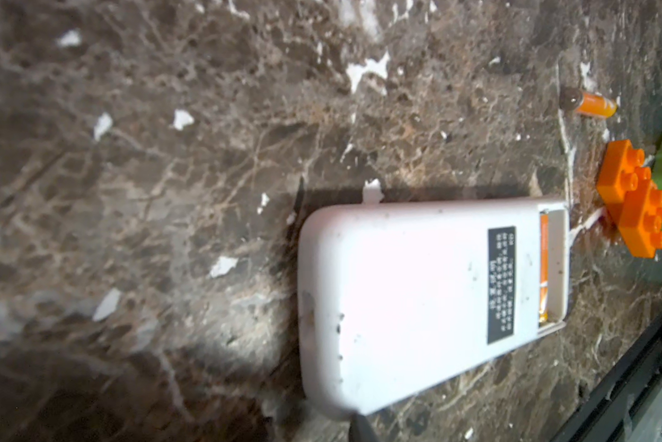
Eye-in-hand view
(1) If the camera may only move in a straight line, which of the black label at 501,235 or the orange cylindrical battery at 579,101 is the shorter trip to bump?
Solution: the black label
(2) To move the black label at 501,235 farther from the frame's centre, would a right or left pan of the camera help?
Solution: left
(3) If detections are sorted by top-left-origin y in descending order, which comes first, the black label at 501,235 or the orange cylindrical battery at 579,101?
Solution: the black label
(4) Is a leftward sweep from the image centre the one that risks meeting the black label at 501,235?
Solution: no
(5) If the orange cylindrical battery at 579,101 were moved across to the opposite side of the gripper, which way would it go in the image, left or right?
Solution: left
